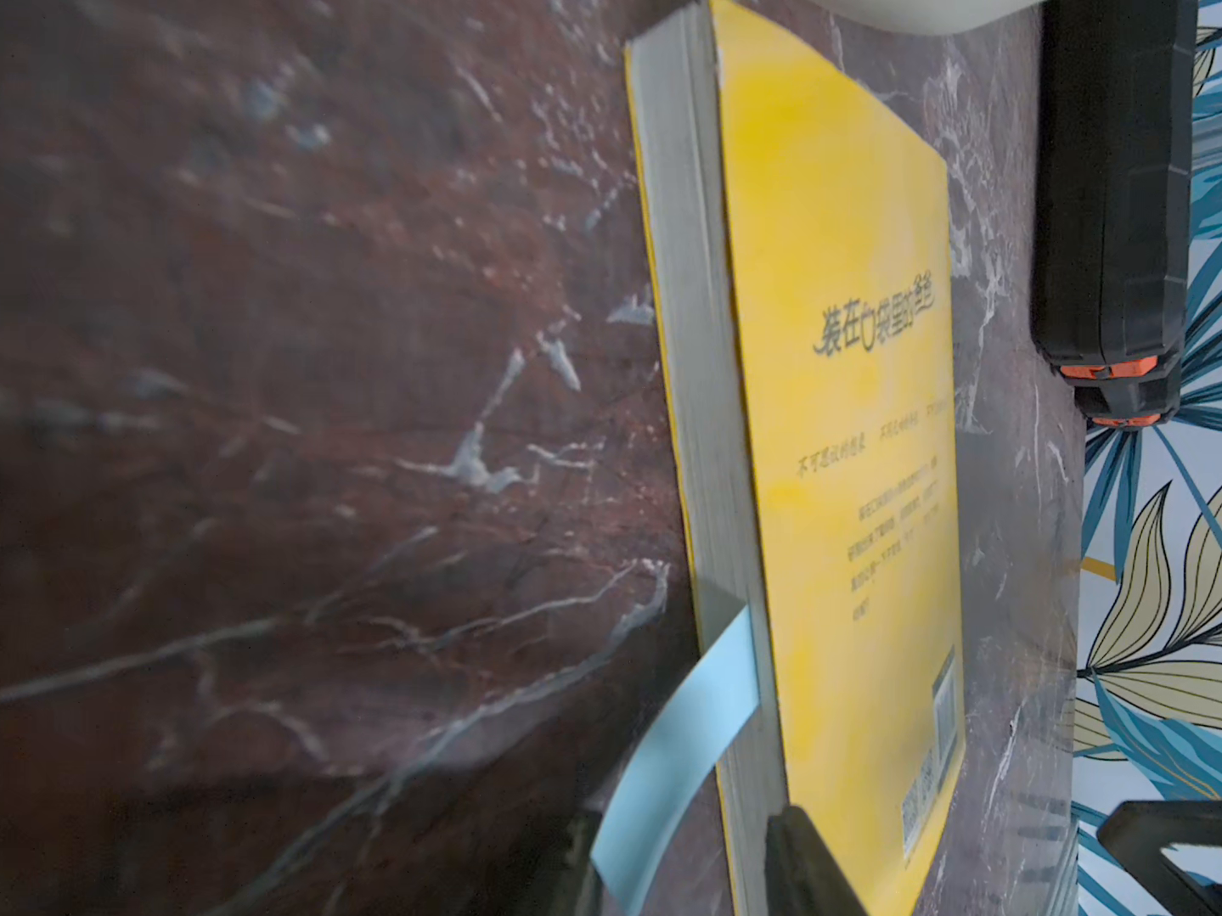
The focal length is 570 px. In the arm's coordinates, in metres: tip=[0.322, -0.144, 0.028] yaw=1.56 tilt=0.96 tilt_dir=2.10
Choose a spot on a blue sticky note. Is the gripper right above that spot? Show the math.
Blue sticky note: at (709, 709)
Going straight down, the gripper lands at: (662, 820)
Error right in the image ≈ 0.012 m
Error up in the image ≈ 0.015 m
Image right, in the arm's axes = (cos(yaw), sin(yaw)) = (cos(1.56), sin(1.56)) = (0.011, 1.000)
Image up, in the arm's axes = (-sin(yaw), cos(yaw)) = (-1.000, 0.011)
Move = error right · image right + error up · image up = 0.012 · (0.011, 1.000) + 0.015 · (-1.000, 0.011) = (-0.015, 0.012) m
Goal = tip + move = (0.322, -0.144) + (-0.015, 0.012) = (0.307, -0.132) m
Distance to move = √((-0.015)² + 0.012²) = 0.019 m
Lined up (within 0.02 m)? 0.019 < 0.02, so yes
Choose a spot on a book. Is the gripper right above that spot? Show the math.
Book: at (794, 188)
Going straight down, the gripper lands at: (662, 820)
Error right in the image ≈ 0.028 m
Error up in the image ≈ 0.107 m
Image right, in the arm's axes = (cos(yaw), sin(yaw)) = (cos(1.56), sin(1.56)) = (0.011, 1.000)
Image up, in the arm's axes = (-sin(yaw), cos(yaw)) = (-1.000, 0.011)
Move = error right · image right + error up · image up = 0.028 · (0.011, 1.000) + 0.107 · (-1.000, 0.011) = (-0.107, 0.029) m
Goal = tip + move = (0.322, -0.144) + (-0.107, 0.029) = (0.215, -0.115) m
Distance to move = √((-0.107)² + 0.029²) = 0.111 m
Lined up (within 0.02 m)? 0.111 ≥ 0.02, so no
